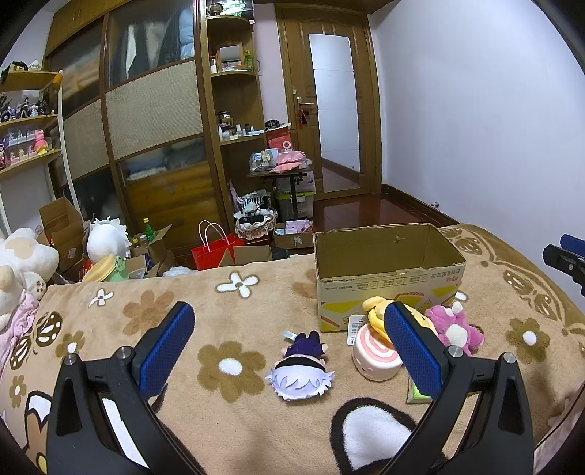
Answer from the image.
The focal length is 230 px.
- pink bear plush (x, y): [453, 329]
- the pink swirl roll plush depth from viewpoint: 23.9cm
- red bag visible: yes
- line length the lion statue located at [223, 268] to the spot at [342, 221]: can't see any lion statue
